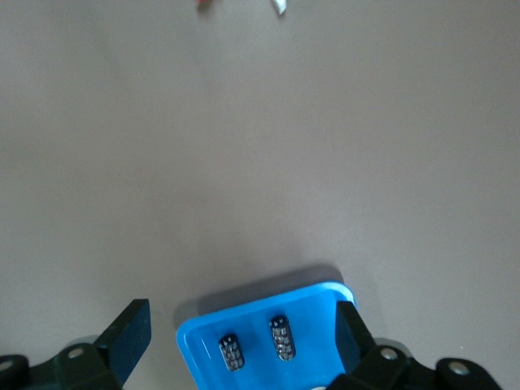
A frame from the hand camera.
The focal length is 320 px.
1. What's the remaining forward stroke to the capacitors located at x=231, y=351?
281 mm
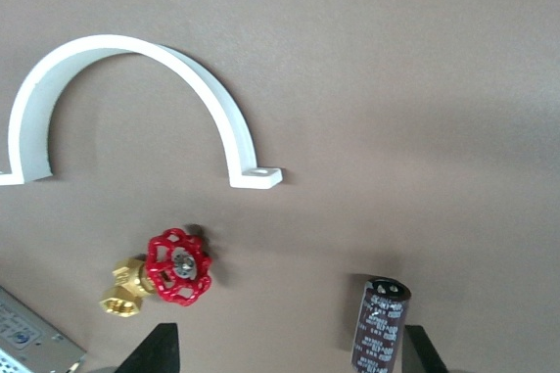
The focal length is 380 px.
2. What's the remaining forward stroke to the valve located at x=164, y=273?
74 mm
